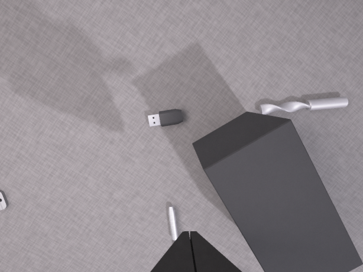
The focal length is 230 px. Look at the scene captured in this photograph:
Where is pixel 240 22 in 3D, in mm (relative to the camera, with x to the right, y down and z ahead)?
(61, -117, 232)

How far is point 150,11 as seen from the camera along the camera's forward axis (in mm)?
227

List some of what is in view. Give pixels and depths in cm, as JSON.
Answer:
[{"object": "USB stick", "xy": [166, 117], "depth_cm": 23.5}, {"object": "plug", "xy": [172, 222], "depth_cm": 25.7}, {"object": "box", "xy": [276, 197], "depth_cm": 16.3}]

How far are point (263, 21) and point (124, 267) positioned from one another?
318 mm

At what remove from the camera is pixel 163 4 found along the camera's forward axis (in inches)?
8.90

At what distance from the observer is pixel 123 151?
0.25 metres

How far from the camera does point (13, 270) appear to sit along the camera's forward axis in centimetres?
26.7

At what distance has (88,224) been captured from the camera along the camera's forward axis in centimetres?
26.2

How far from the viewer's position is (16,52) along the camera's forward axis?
0.749 ft

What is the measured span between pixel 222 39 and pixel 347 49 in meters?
0.14

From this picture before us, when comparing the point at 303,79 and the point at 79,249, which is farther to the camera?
the point at 79,249

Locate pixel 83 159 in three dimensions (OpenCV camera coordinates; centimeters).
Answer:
(-10.8, 2.6, 24.9)

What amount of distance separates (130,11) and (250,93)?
0.15 m

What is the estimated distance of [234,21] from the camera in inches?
9.11

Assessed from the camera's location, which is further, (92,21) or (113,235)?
(113,235)

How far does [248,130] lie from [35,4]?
237 mm

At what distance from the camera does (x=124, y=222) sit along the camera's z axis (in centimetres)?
26.3

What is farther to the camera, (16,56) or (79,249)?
(79,249)
